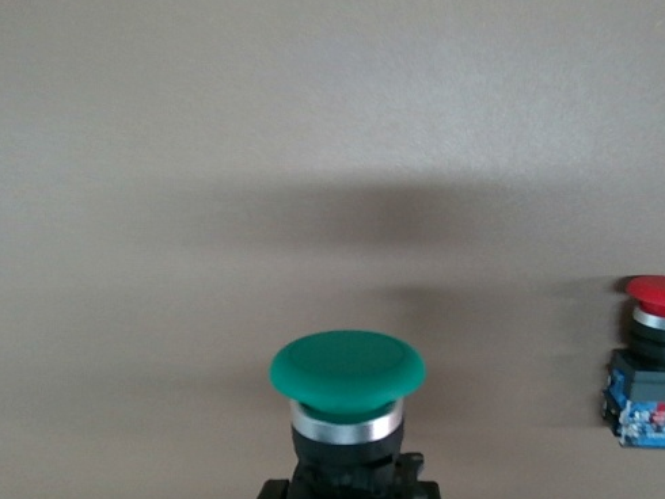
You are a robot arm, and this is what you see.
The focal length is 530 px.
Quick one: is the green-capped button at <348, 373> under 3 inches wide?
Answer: Yes
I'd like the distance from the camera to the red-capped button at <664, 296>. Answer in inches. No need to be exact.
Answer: About 9 inches
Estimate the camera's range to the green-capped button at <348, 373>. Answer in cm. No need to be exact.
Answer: About 13 centimeters
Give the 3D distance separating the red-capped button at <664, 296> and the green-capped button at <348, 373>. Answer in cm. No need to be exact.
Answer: About 16 centimeters
